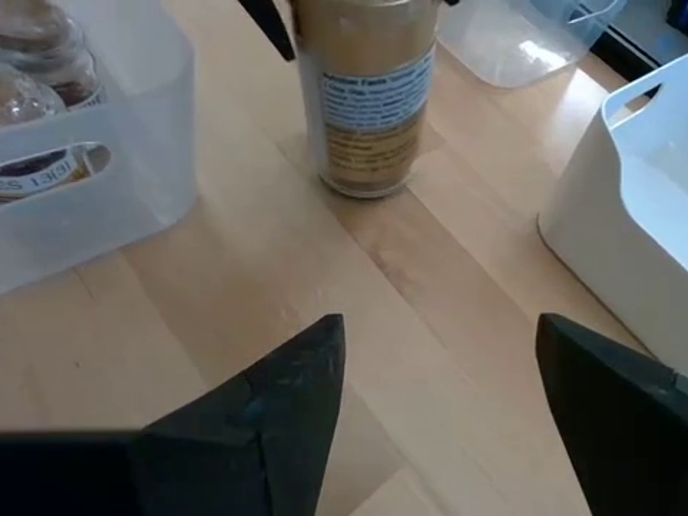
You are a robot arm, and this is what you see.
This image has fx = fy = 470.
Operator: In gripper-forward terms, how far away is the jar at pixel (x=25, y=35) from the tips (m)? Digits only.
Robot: 0.108
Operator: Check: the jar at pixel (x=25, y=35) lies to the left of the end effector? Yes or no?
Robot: yes
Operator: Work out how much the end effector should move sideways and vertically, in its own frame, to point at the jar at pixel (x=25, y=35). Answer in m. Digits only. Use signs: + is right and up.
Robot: [-0.163, 0.074]
